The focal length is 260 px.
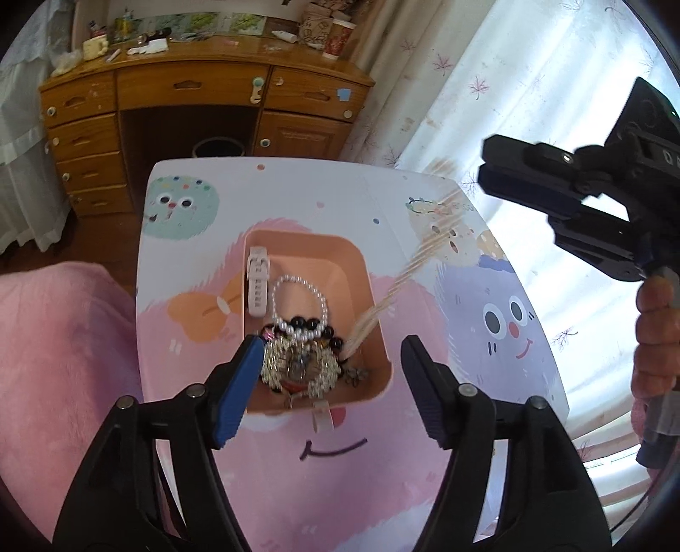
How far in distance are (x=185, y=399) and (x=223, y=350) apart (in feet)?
0.584

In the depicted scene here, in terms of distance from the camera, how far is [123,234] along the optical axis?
2.801 ft

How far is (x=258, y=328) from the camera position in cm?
24.7

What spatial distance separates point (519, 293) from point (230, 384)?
23.01 inches

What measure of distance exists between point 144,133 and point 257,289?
0.860m

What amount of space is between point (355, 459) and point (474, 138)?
2.341ft

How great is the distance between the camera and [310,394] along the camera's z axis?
201mm

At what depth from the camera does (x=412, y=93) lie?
2.013 feet

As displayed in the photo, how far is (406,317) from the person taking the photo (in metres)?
0.324

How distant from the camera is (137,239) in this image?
874mm

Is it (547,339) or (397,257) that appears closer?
(397,257)

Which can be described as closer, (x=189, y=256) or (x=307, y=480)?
(x=307, y=480)

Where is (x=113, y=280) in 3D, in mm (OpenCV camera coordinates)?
(-492, 31, 427)

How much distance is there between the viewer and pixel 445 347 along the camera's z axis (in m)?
0.318

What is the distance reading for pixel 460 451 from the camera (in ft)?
0.157

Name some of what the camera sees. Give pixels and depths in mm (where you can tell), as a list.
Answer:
- blurred pale beaded strand (407, 271)
- white watch band (258, 280)
- peach tray (365, 271): 281 mm
- pearl bracelet (297, 297)
- dark bead bracelet (313, 324)

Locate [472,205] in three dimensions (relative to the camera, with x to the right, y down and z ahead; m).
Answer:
(0.352, -0.154, 0.584)
